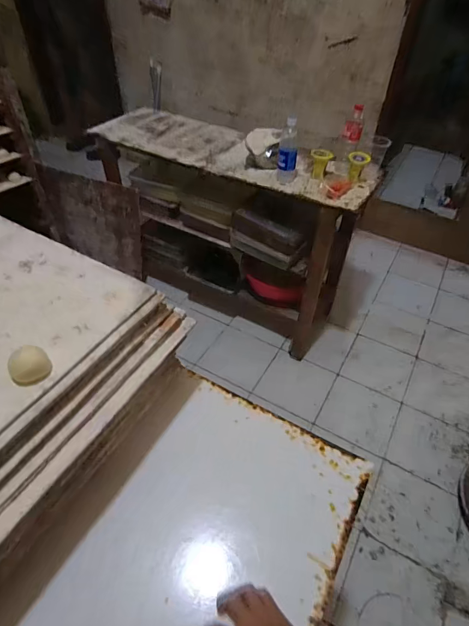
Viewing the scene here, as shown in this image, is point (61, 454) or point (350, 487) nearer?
point (61, 454)

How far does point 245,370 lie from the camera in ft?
5.623

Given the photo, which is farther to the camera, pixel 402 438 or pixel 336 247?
pixel 336 247

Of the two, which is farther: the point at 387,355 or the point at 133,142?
the point at 387,355

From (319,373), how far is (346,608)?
86.5 centimetres

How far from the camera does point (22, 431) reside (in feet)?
1.467

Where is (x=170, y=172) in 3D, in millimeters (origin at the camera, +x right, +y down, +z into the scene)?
(-274, -600, 1670)

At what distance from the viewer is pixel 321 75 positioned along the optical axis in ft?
6.773

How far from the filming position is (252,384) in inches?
65.84

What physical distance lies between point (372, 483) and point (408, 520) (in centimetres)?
16.2

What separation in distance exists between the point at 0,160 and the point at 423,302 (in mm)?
2101

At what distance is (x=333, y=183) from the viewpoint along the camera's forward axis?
1306 millimetres

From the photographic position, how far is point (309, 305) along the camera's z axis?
1.579 meters

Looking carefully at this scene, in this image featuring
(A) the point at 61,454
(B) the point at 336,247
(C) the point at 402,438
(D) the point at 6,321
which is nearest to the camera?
(A) the point at 61,454

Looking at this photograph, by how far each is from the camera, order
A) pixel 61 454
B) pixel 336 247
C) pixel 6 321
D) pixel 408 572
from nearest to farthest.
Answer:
1. pixel 61 454
2. pixel 6 321
3. pixel 408 572
4. pixel 336 247

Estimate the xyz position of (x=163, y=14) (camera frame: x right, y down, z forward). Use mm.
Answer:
(-416, -1745, 2327)

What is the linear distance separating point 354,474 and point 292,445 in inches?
4.39

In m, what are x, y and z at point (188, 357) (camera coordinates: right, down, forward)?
(-0.208, 0.208, 1.724)

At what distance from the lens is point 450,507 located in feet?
4.269

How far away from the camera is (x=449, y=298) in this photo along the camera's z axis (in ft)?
6.707

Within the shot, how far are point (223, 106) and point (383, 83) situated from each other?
0.986 m

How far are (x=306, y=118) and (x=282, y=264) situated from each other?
1199 mm

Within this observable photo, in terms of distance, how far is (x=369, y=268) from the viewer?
7.511 feet
